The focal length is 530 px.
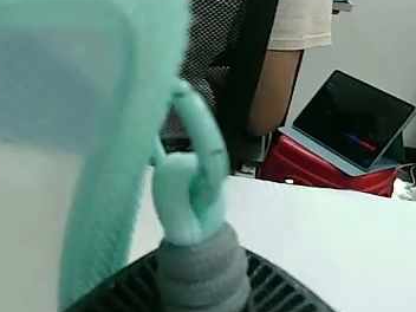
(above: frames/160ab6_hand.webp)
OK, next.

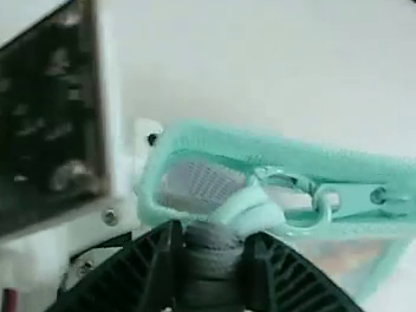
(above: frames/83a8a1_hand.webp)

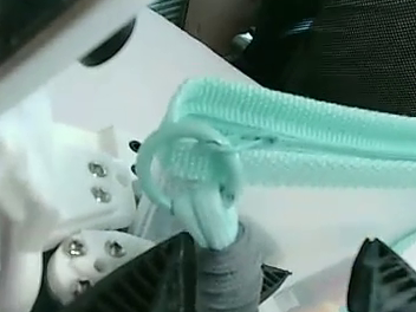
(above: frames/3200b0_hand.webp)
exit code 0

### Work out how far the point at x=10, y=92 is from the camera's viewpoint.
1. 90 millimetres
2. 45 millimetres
1

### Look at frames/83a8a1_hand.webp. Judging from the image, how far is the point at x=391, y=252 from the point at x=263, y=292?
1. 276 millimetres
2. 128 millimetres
1

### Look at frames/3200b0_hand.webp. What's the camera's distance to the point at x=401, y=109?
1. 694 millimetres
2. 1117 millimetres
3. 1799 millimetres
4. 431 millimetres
1

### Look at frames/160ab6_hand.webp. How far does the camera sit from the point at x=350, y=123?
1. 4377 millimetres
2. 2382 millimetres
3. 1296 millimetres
3

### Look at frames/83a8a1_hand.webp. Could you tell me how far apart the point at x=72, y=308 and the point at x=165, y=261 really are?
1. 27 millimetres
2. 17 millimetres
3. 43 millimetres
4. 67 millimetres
1

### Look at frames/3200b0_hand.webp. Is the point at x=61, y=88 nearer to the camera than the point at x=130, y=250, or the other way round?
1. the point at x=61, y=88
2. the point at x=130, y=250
2

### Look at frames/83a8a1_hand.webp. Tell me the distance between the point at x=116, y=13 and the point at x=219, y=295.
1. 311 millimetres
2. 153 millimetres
1

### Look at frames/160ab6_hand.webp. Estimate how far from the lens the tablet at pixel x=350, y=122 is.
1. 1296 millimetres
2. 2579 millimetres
1

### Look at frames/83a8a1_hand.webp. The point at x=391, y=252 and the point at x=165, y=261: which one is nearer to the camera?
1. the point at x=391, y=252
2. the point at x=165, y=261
2

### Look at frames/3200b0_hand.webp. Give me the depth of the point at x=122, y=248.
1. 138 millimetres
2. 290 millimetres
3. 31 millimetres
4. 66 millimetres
1

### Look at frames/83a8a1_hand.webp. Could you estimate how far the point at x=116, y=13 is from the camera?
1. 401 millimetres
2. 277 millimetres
1

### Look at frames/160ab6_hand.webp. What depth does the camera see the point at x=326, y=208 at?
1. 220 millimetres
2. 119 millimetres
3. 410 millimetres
3

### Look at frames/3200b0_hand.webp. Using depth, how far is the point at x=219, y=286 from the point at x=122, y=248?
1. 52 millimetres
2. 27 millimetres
2

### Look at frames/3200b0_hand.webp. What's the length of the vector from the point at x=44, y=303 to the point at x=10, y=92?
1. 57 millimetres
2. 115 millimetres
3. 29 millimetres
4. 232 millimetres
1

